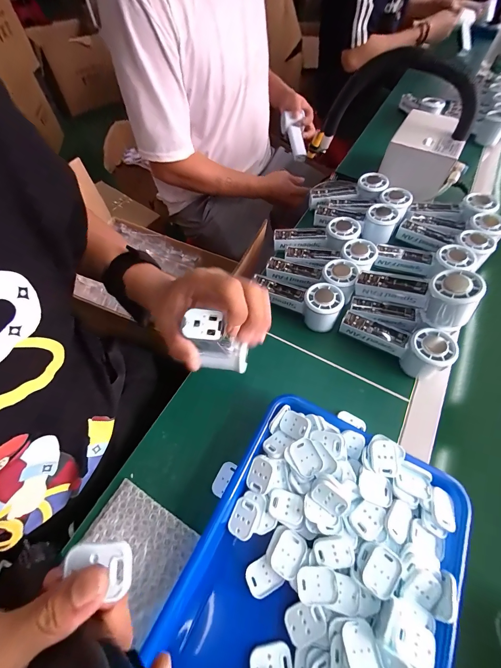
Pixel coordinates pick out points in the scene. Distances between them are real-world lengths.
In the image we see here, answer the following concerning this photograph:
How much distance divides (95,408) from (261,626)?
0.967 ft

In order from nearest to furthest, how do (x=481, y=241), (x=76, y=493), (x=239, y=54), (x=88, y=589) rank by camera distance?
(x=88, y=589) → (x=76, y=493) → (x=481, y=241) → (x=239, y=54)

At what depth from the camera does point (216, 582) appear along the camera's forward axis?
0.984 feet

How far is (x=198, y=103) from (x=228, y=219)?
268 mm

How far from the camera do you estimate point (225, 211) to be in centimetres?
81.4

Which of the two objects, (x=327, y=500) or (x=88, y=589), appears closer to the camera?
(x=88, y=589)

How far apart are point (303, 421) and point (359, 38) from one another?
3.982 ft

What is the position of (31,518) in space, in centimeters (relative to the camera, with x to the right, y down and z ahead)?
(-24.7, 20.8, 31.7)

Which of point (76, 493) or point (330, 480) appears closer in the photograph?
point (330, 480)

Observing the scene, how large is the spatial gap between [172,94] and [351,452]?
72.3 centimetres

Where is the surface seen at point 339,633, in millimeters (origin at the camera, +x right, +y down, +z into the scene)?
(83, 281, 264)

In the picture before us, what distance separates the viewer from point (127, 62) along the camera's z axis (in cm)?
53.2

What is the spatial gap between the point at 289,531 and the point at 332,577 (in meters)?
0.06

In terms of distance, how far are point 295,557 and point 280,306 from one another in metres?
0.33

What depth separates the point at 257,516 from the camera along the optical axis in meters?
0.32

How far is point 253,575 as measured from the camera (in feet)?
0.98

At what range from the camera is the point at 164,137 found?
1.971ft

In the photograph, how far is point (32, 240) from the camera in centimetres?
22.4

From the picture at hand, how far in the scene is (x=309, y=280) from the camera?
0.47m

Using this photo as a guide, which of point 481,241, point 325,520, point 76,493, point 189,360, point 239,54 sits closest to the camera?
point 189,360

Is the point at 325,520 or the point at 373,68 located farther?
the point at 373,68

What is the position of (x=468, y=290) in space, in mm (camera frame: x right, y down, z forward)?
(265, -53, 342)

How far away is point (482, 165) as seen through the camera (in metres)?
0.76
